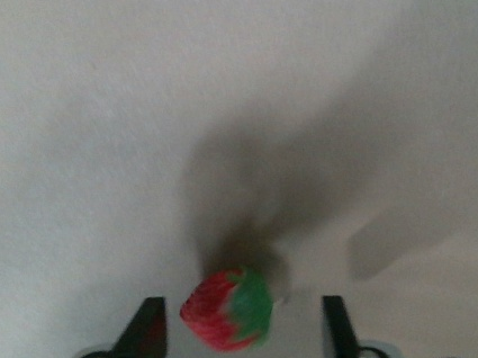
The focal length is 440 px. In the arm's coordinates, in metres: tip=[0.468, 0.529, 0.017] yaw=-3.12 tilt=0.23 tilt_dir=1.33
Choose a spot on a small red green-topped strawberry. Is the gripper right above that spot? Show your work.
Small red green-topped strawberry: pixel (227, 309)
Going straight down, the gripper lands at: (244, 313)
Gap right in the image ≈ -0.004 m
Gap up in the image ≈ 0.011 m
Image right, in the arm's axes = (cos(yaw), sin(yaw)) = (cos(-3.12), sin(-3.12)) = (-1.000, -0.022)
Image up, in the arm's axes = (-sin(yaw), cos(yaw)) = (0.022, -1.000)
Move = gap right × image right + gap up × image up = -0.004 × (-1.000, -0.022) + 0.011 × (0.022, -1.000) = (0.004, -0.011) m
New position = tip + move = (0.468, 0.529) + (0.004, -0.011) = (0.472, 0.518) m
Length of the move = √(0.004² + (-0.011)²) = 0.012 m
Lined up (within 0.02 m)? 0.012 < 0.02, so yes
